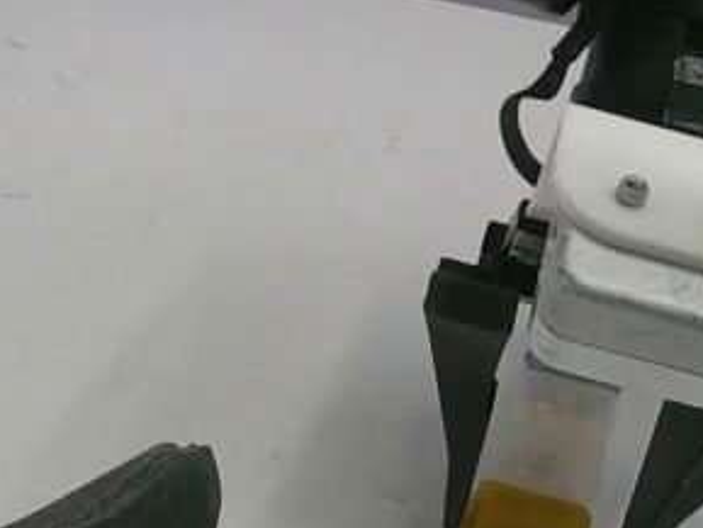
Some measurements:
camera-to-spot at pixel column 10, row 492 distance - 344 mm
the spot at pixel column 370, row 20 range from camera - 627 mm
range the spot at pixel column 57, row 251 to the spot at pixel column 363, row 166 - 156 mm
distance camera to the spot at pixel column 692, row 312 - 160 mm
